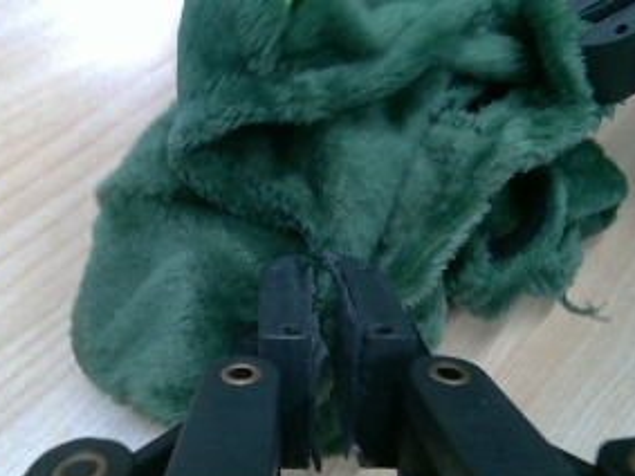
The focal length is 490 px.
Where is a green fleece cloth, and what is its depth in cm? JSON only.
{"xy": [378, 124], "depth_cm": 12.2}
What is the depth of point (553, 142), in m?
0.100
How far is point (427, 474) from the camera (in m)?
0.069
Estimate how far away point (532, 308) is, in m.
0.168
